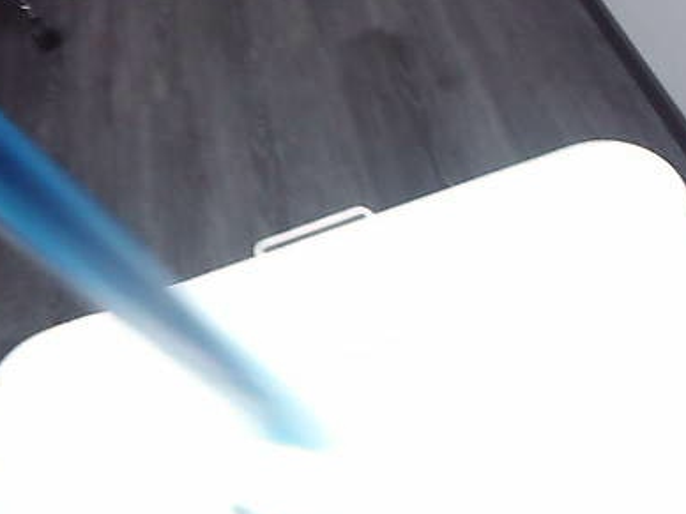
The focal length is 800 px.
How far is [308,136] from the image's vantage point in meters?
1.524

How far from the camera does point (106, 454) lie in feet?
1.553

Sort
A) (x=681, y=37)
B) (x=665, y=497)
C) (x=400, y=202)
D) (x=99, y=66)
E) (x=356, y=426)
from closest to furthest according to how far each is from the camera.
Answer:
(x=665, y=497) < (x=356, y=426) < (x=681, y=37) < (x=400, y=202) < (x=99, y=66)

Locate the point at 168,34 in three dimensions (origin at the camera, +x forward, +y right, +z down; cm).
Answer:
(183.1, -39.6, -50.8)

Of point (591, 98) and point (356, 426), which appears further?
point (591, 98)

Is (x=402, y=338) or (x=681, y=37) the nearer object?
(x=402, y=338)

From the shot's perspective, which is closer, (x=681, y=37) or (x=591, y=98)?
(x=681, y=37)

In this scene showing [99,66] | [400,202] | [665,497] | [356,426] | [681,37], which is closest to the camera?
[665,497]

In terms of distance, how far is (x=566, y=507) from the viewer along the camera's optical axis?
398mm

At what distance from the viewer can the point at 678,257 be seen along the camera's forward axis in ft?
1.527

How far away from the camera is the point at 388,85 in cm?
155.6

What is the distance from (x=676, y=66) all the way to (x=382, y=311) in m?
0.943

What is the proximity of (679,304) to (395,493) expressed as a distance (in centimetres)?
18.9

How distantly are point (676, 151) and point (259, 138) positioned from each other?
0.752 m

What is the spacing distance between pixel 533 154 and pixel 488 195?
0.886 metres

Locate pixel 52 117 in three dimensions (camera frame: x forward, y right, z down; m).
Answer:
(1.756, -0.632, -0.304)

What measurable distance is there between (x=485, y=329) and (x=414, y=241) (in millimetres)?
80

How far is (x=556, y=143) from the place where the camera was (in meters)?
1.370

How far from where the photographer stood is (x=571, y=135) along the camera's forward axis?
1.373 m

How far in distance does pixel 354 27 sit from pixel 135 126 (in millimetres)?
503

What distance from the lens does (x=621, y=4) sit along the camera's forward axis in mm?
1363

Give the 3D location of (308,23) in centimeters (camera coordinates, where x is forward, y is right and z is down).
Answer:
(173.6, -7.5, -50.6)

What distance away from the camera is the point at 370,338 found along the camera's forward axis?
1.578ft
